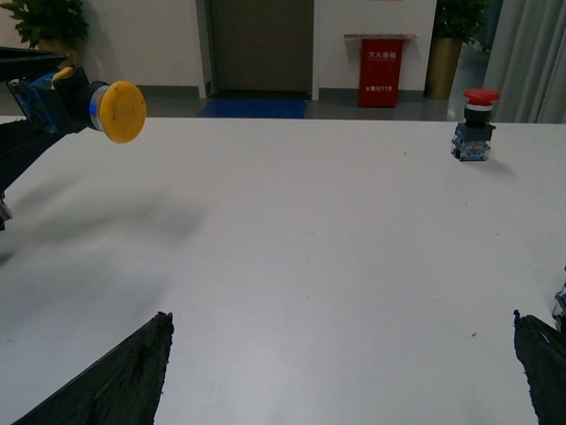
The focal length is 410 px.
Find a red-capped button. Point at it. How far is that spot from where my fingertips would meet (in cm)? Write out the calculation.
Where the fingertips would meet: at (334, 326), depth ≈ 10.0 cm
Red-capped button: at (478, 96), depth ≈ 44.7 cm
Ahead = object depth - fingertip depth = 44.7 - 10.0 = 34.7 cm
Right of the fingertips ≈ 18.4 cm
Down from the fingertips ≈ -17.2 cm
Total distance = √(ahead² + right² + down²) = √(34.7² + 18.4² + (-17.2)²) = 42.9 cm
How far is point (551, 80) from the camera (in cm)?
132.5
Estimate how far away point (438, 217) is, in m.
0.362
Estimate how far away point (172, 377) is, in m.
0.213
